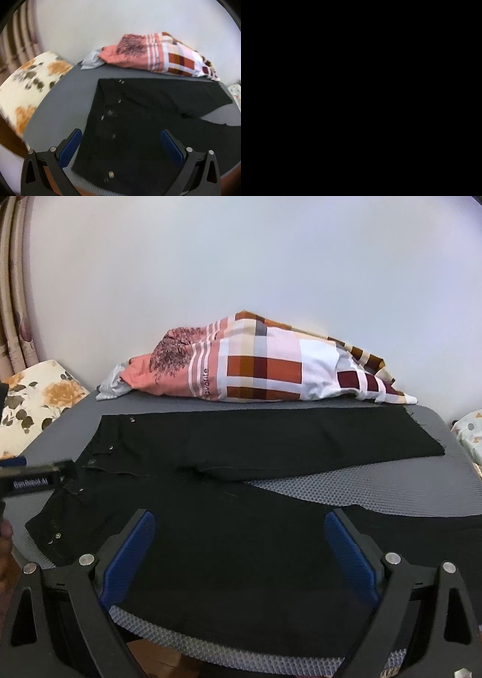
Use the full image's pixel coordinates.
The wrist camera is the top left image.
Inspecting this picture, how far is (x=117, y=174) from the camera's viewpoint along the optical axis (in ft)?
0.553

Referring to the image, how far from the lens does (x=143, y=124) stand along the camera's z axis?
0.253 m

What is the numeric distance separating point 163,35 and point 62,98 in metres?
0.660

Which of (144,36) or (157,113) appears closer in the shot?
(157,113)

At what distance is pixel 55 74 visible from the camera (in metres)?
0.488

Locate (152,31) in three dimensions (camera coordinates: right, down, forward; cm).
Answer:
(18.5, -41.6, 40.6)

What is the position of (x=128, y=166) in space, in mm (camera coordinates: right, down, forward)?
(18, 154, 181)

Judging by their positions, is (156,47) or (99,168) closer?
(99,168)

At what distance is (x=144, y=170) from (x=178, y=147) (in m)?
0.162

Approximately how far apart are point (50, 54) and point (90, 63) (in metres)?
0.453

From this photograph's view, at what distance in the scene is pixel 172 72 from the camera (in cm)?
42.1

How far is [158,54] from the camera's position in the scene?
384mm

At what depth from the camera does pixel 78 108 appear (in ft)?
1.112

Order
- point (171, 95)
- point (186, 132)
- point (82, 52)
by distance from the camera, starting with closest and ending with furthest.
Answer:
1. point (186, 132)
2. point (171, 95)
3. point (82, 52)

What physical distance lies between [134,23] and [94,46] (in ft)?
0.983

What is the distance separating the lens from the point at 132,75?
46.9 cm

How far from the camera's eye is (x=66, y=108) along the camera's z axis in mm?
339
